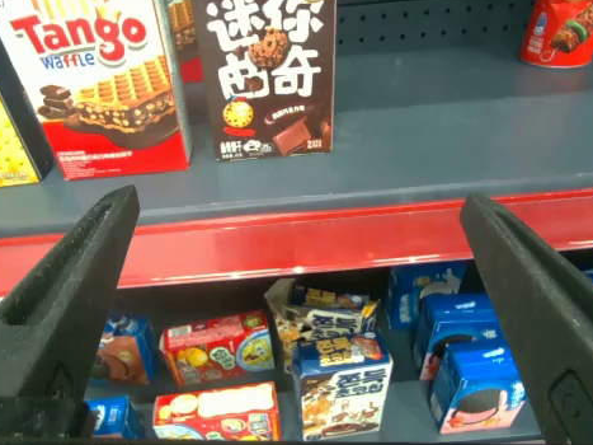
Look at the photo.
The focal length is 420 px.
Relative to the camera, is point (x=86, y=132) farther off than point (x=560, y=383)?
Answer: Yes
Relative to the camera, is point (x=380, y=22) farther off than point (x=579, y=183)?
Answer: Yes
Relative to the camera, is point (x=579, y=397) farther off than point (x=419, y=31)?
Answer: No
